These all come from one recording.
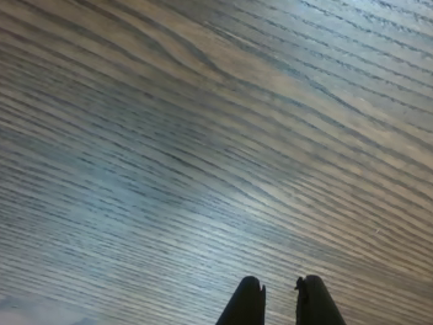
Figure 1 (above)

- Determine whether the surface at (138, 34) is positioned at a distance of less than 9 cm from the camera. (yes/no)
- No.
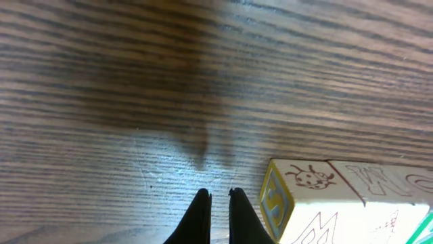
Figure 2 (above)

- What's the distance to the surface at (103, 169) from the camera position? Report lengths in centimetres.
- 10.1 cm.
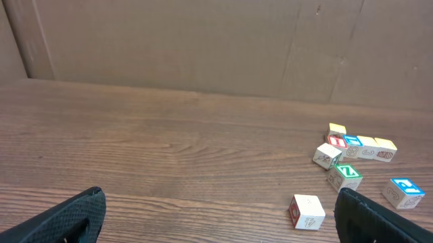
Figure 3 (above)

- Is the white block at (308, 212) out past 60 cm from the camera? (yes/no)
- No.
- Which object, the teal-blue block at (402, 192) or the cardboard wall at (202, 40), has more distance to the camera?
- The cardboard wall.
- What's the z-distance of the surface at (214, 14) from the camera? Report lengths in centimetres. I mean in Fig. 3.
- 51.6 cm.
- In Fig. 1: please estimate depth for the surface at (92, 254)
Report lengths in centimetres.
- 20.3 cm.
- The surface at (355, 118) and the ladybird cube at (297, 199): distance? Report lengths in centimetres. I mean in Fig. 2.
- 5.0 cm.
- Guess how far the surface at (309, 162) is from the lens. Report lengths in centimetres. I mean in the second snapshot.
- 10.9 cm.
